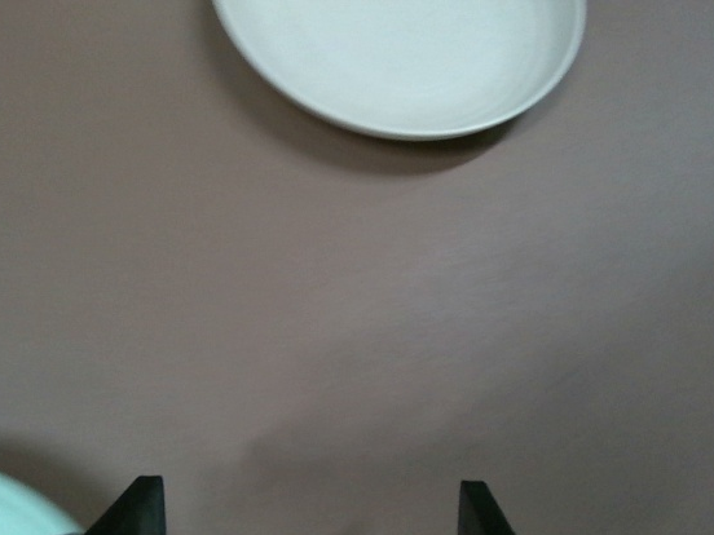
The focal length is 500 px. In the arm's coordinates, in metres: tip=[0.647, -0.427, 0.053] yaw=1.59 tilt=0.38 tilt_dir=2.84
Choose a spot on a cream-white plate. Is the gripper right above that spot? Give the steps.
Cream-white plate: pixel (405, 70)
Going straight down, the gripper lands at: (305, 492)
Error right in the image: about 0.054 m
Error up in the image: about 0.220 m
Image right, in the arm's axes = (cos(yaw), sin(yaw)) = (cos(1.59), sin(1.59)) = (-0.019, 1.000)
Image up, in the arm's axes = (-sin(yaw), cos(yaw)) = (-1.000, -0.019)
Move = error right * image right + error up * image up = 0.054 * (-0.019, 1.000) + 0.220 * (-1.000, -0.019) = (-0.221, 0.050) m
New position = tip + move = (0.647, -0.427) + (-0.221, 0.050) = (0.426, -0.377) m
Distance to move = sqrt((-0.221)^2 + 0.050^2) = 0.227 m
Lined up (within 0.02 m)? 0.227 >= 0.02, so no
